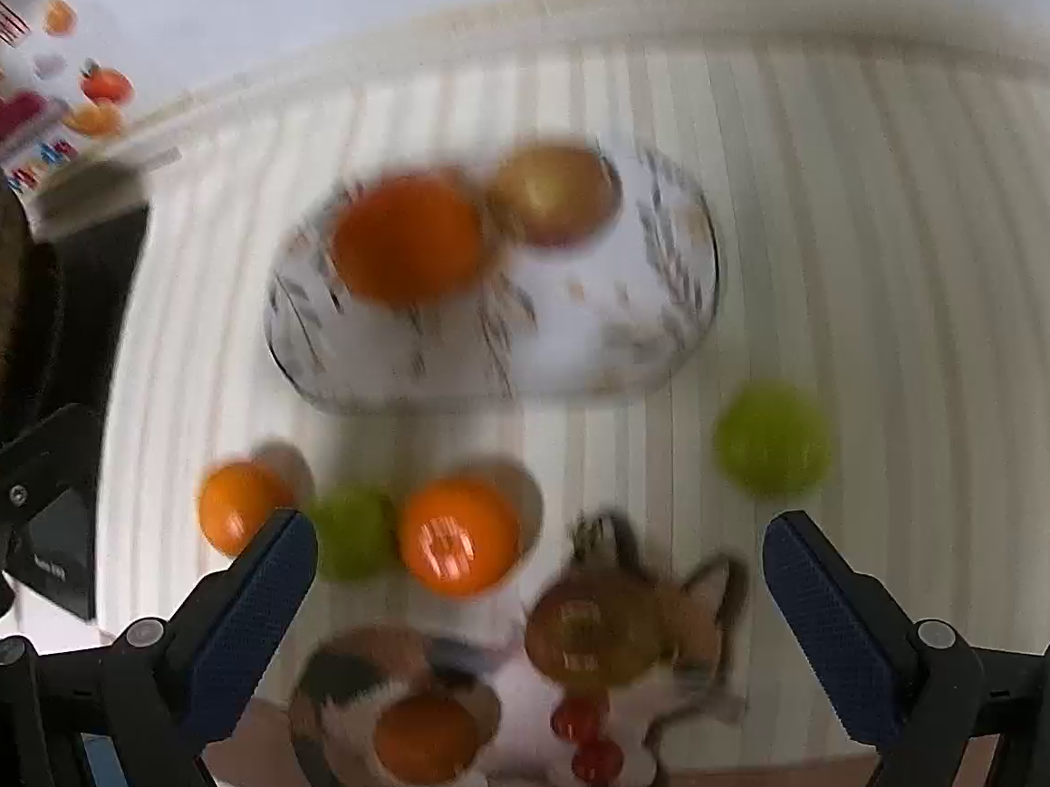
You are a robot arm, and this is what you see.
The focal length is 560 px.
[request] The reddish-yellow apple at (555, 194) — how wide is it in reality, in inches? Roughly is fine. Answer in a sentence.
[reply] Measured across, the reddish-yellow apple at (555, 194) comes to 3 in.
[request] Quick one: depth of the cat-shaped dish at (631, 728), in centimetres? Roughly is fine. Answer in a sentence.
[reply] In camera coordinates, the cat-shaped dish at (631, 728) has a depth of 25 cm.
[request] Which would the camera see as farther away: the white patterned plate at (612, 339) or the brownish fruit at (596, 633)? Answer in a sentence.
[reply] Checking the white patterned plate at (612, 339) against the brownish fruit at (596, 633), the farther from the camera turns out to be the white patterned plate.
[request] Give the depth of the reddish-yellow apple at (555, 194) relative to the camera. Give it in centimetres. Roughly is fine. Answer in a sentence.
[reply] The range from the camera to the reddish-yellow apple at (555, 194) is 28 cm.
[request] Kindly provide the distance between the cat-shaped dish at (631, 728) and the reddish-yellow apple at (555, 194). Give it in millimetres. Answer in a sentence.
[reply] The estimated distance from the reddish-yellow apple at (555, 194) to the cat-shaped dish at (631, 728) is 287 mm.
